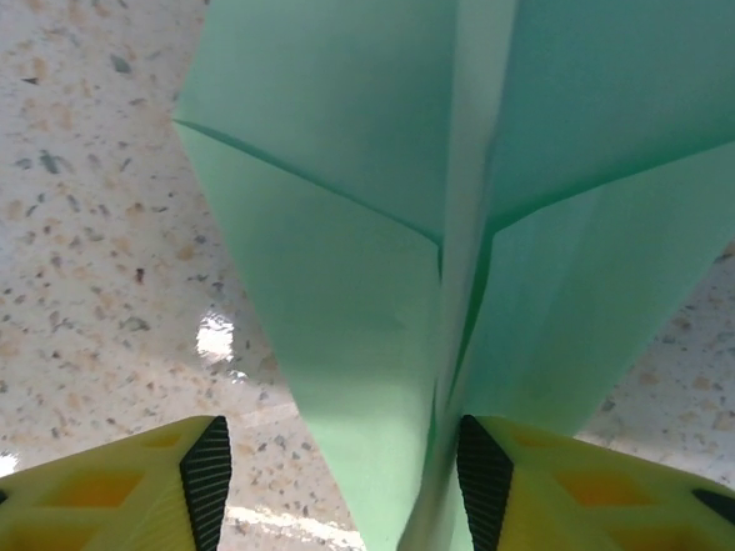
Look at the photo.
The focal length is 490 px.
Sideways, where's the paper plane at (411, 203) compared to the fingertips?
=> Right by 1.2cm
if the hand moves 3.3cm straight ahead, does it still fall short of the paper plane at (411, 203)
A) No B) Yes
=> A
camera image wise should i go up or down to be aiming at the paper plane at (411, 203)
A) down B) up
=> B
